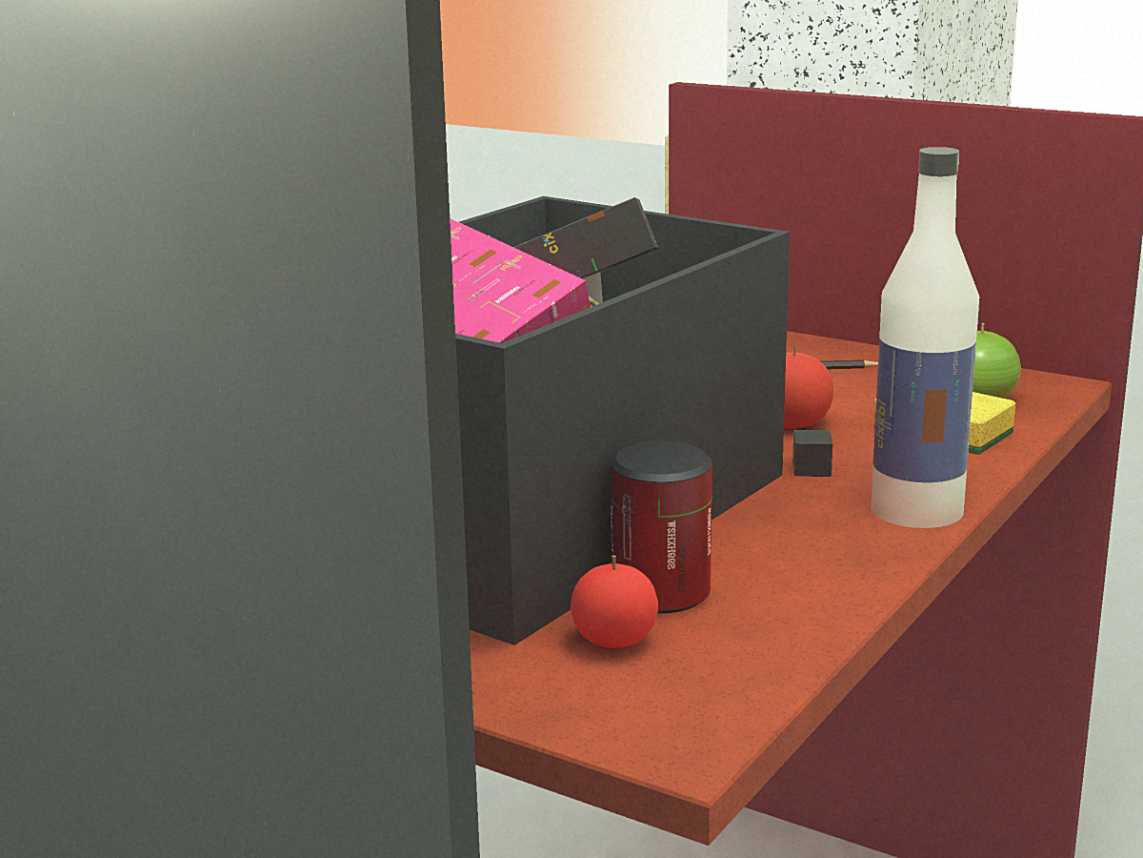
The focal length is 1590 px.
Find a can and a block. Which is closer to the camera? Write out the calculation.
Can: pixel (664, 519), depth ≈ 113.7 cm
Block: pixel (812, 453), depth ≈ 139.8 cm
Compare the depths: 113.7 < 139.8
Closer to the camera: can
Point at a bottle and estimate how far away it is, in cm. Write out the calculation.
Pixel: (926, 362)
Edges: (917, 527), (938, 147)
Size in the image = √((938 - 917)² + (527 - 147)²) = 381 px
Actual size ≈ 30.6 cm
Distance = focal length · actual size / size in the image = 1590 · 30.6 / 381 = 127.7 cm
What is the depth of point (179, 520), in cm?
71.6
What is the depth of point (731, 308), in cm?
128.0
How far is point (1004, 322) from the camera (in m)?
1.667
